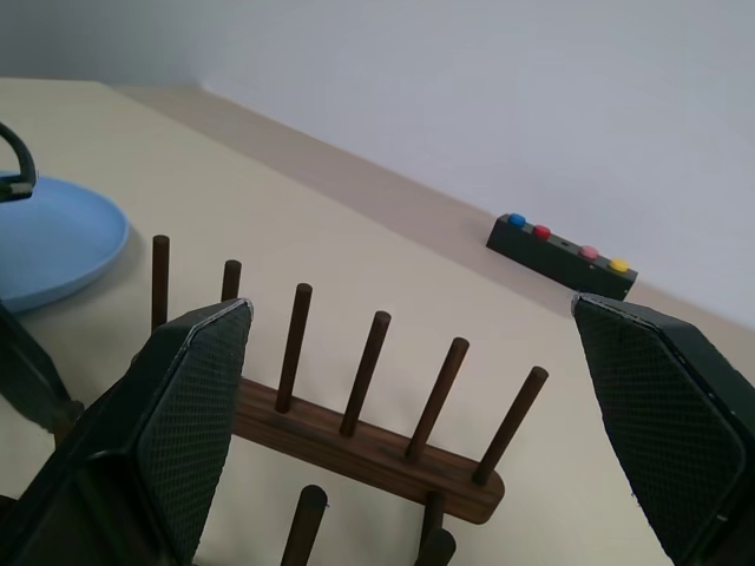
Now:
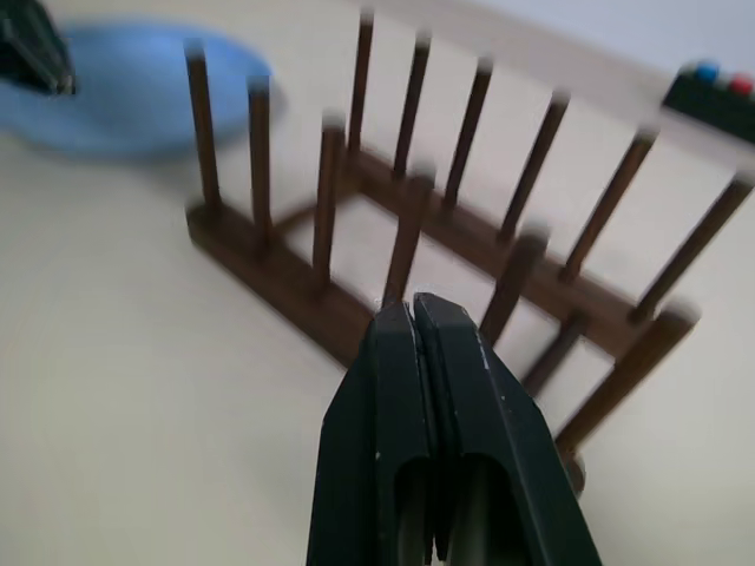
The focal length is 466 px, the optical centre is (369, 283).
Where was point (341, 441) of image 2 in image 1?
on the gripper
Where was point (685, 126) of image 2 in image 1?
[506, 264]
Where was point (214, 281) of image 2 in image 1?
hidden
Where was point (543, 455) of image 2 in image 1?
on the gripper
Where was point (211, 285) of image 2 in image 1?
hidden
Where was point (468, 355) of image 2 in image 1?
on the gripper
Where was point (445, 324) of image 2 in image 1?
on the gripper
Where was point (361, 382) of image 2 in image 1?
on the gripper
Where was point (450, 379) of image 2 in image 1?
on the gripper
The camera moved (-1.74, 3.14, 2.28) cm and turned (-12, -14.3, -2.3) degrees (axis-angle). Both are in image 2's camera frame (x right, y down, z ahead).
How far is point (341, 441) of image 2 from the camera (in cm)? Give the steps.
Same point in image 1: it moves with the camera, so can't triangulate
Depth by eye: about 6.4 cm
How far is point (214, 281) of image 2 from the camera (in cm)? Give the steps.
Same point in image 1: hidden, so can't triangulate
Depth by eye: about 21.6 cm
